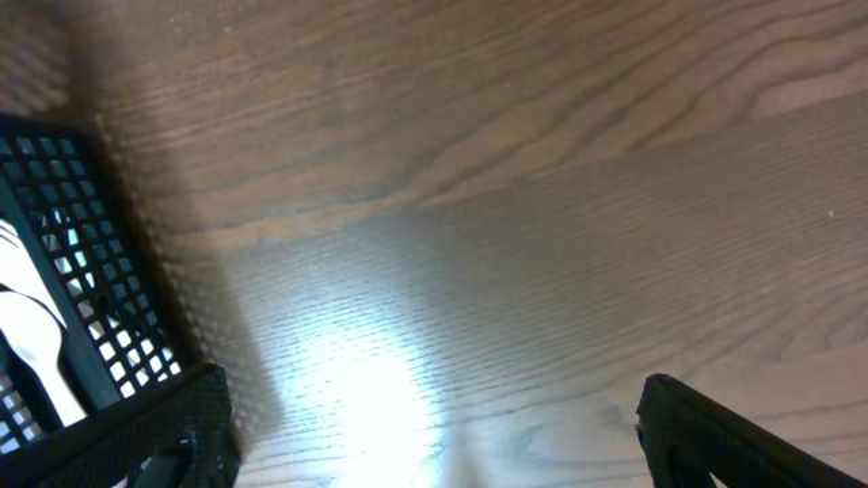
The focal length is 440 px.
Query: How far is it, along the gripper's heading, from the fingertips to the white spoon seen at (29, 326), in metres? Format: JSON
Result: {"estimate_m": 0.164}
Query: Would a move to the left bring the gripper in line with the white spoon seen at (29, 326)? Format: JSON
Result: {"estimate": true}
